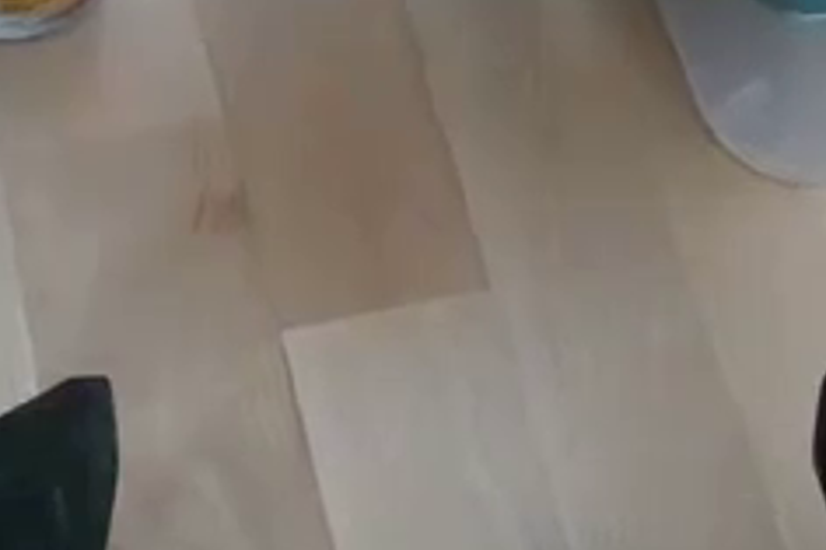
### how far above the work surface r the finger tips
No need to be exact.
11cm

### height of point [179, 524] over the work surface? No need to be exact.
0cm

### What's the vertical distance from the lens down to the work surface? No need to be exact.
22cm

